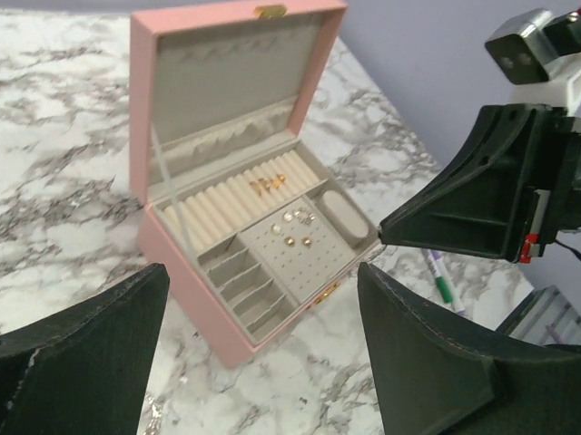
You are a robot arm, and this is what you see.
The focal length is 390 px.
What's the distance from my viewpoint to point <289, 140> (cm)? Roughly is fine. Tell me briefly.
In camera coordinates, point <289, 140> has a depth of 51cm.
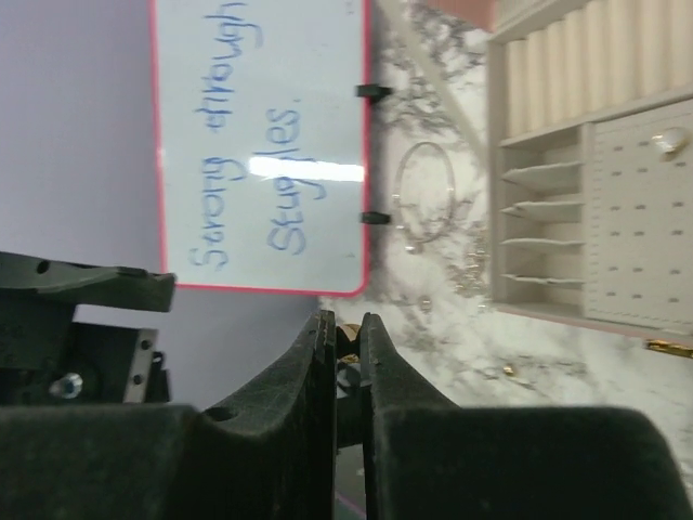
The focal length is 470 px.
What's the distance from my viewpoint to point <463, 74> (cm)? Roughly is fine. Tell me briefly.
In camera coordinates, point <463, 74> has a depth of 43cm.
